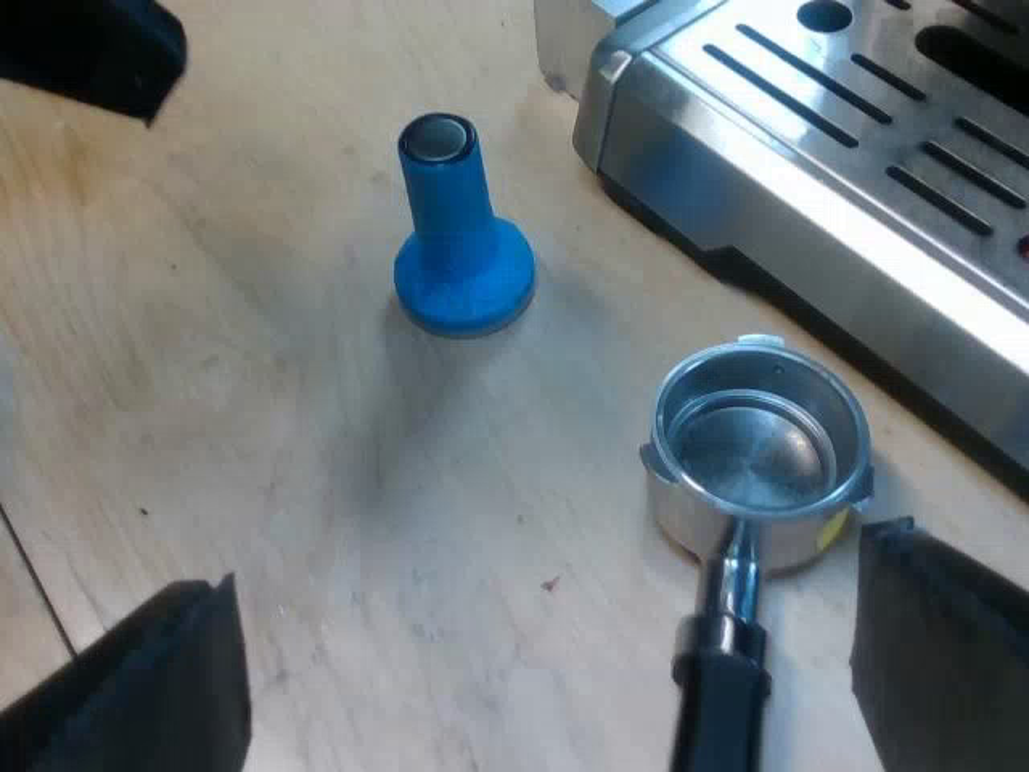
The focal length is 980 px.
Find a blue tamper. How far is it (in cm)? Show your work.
Position in the image: (462, 272)
Edges: (464, 119), (464, 335)
Span in the image = 335 - 119 = 216 px
True span: about 7.4 cm
Distance from the camera = focal length * true span / span in the image = 980 * 7.4 / 216 = 33.6 cm
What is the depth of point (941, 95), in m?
0.313
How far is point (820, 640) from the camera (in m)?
0.278
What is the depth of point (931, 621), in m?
0.089
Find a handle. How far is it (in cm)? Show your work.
Position in the image: (727, 687)
Edges: (680, 710), (760, 714)
Span in the image = sqrt((760 - 680)^2 + (714 - 710)^2) = 80 px
True span: about 2.0 cm
Distance from the camera = focal length * true span / span in the image = 980 * 2.0 / 80 = 24.5 cm
